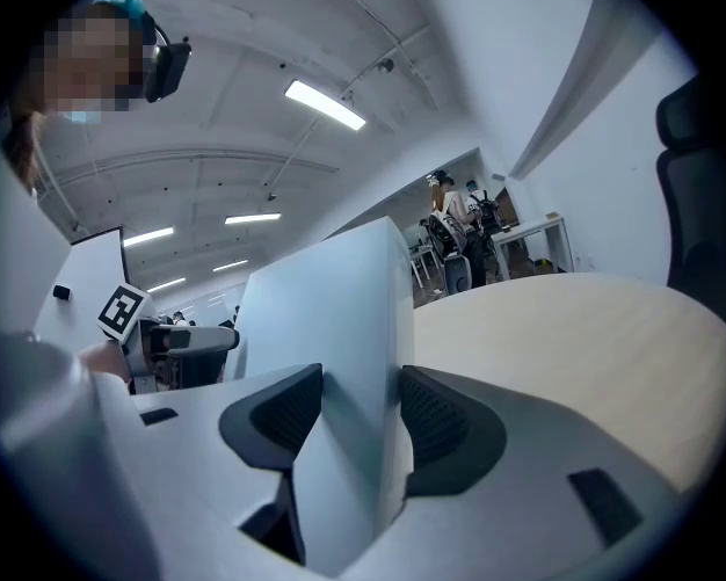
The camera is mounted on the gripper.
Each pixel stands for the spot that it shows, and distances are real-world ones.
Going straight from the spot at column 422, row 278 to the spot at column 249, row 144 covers 4.94 metres.
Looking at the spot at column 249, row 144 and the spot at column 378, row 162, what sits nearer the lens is the spot at column 249, row 144.
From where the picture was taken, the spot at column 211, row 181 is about 2.30 metres away.
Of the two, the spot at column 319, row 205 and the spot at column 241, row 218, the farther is the spot at column 319, row 205.
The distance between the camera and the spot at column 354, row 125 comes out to 1.79 metres.
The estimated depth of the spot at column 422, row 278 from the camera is 4.88 metres.
